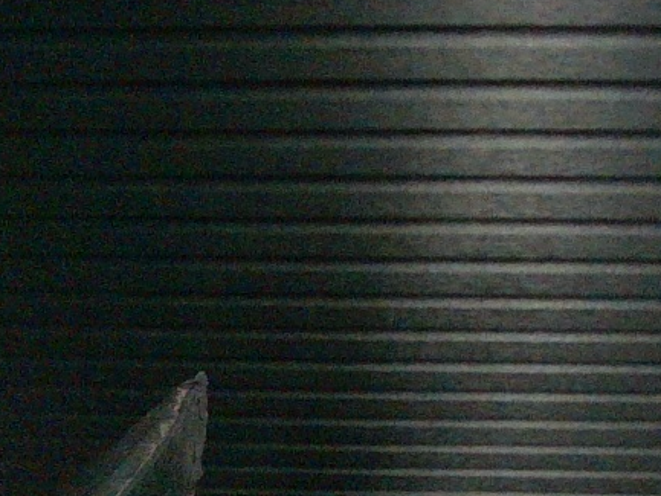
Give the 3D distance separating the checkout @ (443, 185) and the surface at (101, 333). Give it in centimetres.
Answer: Approximately 20.6 cm.
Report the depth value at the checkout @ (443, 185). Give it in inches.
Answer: 11.2 in or so.
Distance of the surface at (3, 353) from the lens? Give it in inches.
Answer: Close to 14.6 in.
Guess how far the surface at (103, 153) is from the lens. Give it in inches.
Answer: 11.7 in from the camera.
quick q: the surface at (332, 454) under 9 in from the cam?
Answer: Nope.
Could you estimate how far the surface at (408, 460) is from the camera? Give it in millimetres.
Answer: 387 mm or so.
